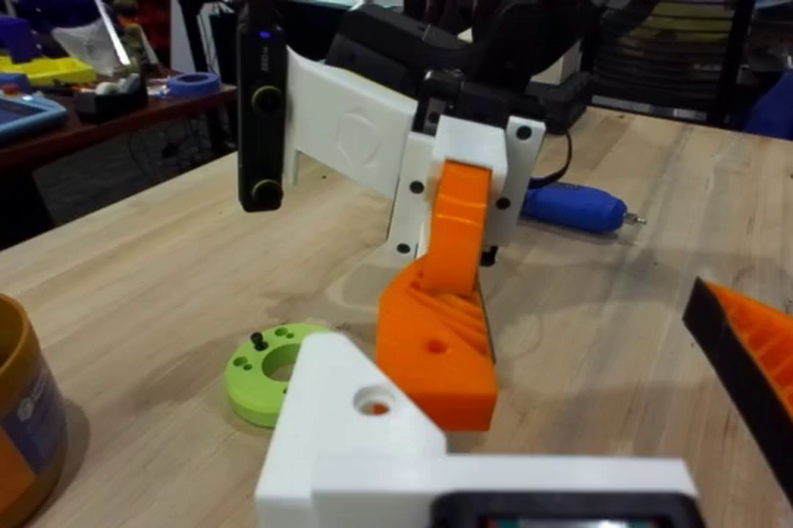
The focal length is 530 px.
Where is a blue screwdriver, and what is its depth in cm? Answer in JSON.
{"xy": [571, 207], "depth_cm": 55.1}
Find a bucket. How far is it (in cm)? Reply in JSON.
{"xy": [6, 411], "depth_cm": 26.9}
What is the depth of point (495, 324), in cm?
44.3
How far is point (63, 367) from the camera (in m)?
0.394
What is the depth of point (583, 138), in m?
0.788
